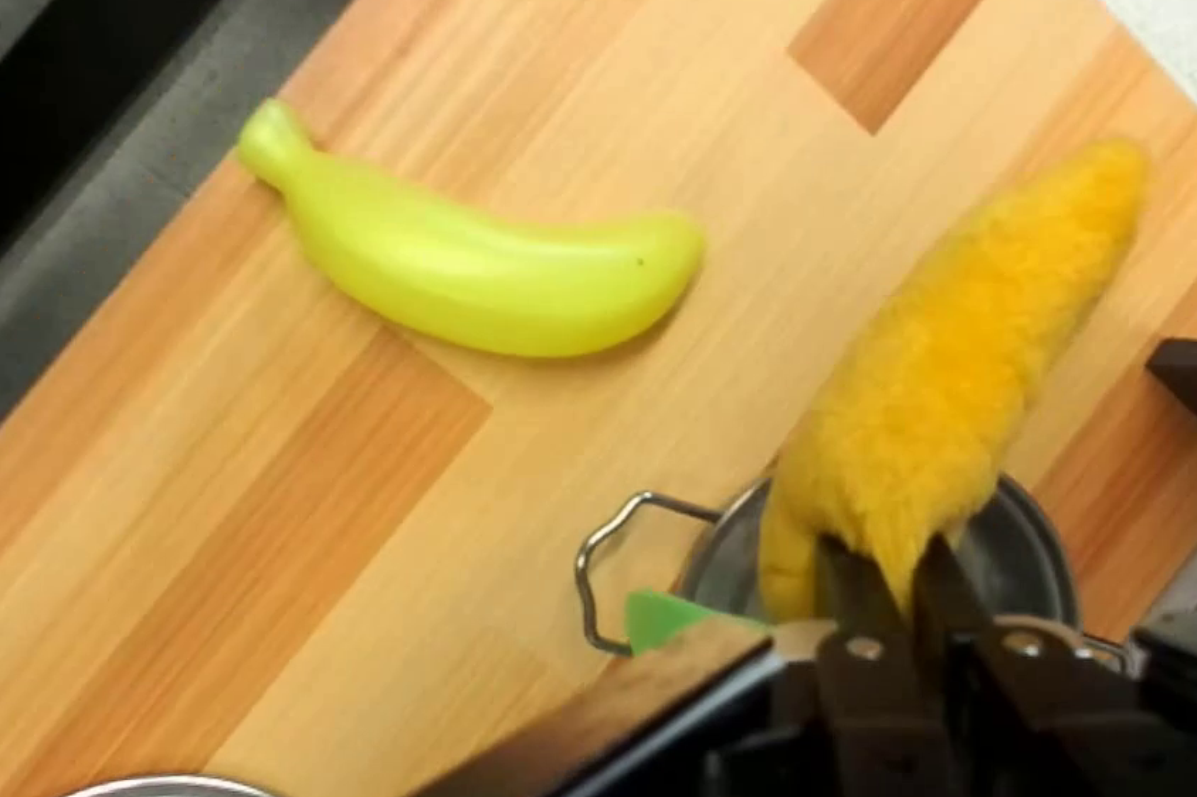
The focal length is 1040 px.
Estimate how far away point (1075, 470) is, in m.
0.278
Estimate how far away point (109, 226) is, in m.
0.744
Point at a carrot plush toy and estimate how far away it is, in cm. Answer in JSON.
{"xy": [946, 370], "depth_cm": 16.0}
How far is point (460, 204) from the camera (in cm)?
21.2
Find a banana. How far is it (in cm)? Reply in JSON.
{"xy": [481, 270], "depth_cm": 21.1}
